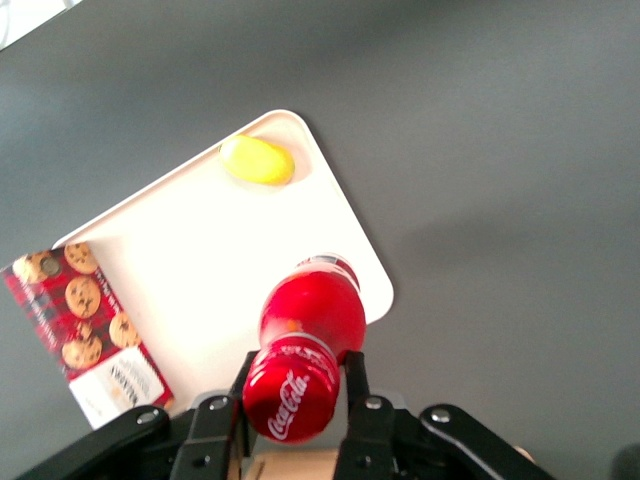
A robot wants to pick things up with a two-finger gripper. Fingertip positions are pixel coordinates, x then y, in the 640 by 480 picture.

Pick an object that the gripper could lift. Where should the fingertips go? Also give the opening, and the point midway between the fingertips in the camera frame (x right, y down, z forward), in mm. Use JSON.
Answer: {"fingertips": [[254, 191], [268, 132]], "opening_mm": 66, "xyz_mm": [-70, -86, 423]}

